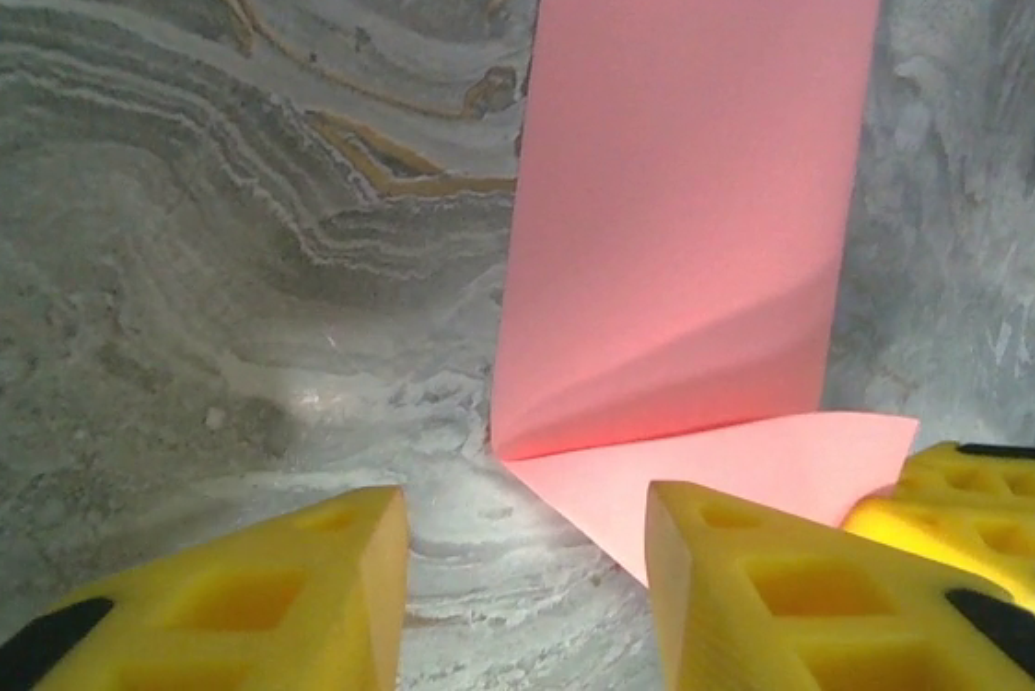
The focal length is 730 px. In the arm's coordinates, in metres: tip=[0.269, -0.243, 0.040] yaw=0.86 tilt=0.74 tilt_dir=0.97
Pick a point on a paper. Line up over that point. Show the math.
Paper: at (709, 0)
Going straight down, the gripper lands at: (404, 430)
Offset right in the image ≈ 0.069 m
Offset up in the image ≈ 0.061 m
Image right, in the arm's axes = (cos(yaw), sin(yaw)) = (cos(0.86), sin(0.86)) = (0.652, 0.758)
Image up, in the arm's axes = (-sin(yaw), cos(yaw)) = (-0.758, 0.652)
Move = offset right × image right + offset up × image up = 0.069 × (0.652, 0.758) + 0.061 × (-0.758, 0.652) = (-0.001, 0.092) m
New position = tip + move = (0.269, -0.243) + (-0.001, 0.092) = (0.268, -0.151) m
Distance to move = √((-0.001)² + 0.092²) = 0.092 m
Lined up before the move (within 0.02 m)? 0.092 ≥ 0.02, so no
